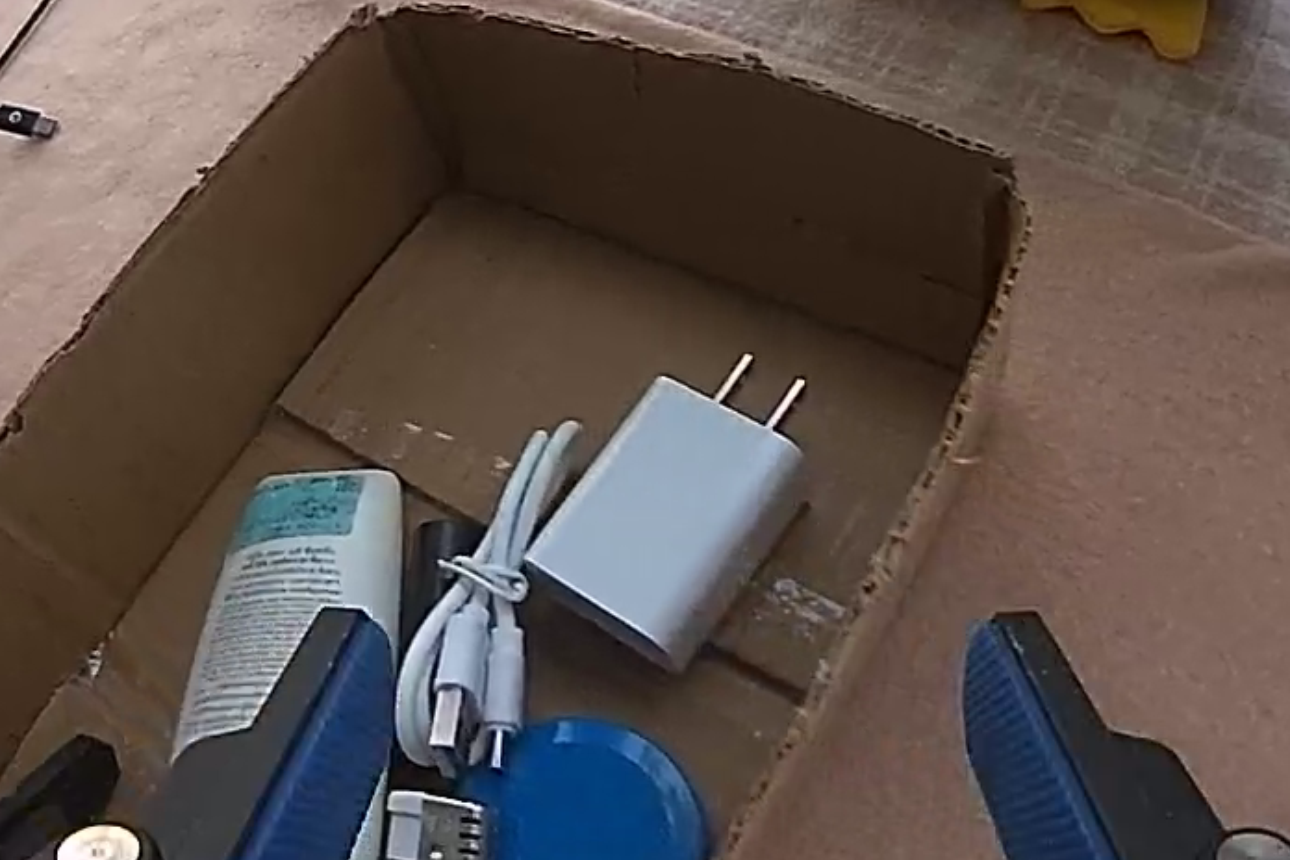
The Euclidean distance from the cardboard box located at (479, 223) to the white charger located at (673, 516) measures 12 cm.
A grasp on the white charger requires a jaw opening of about 4 cm.
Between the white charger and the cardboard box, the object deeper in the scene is the cardboard box.
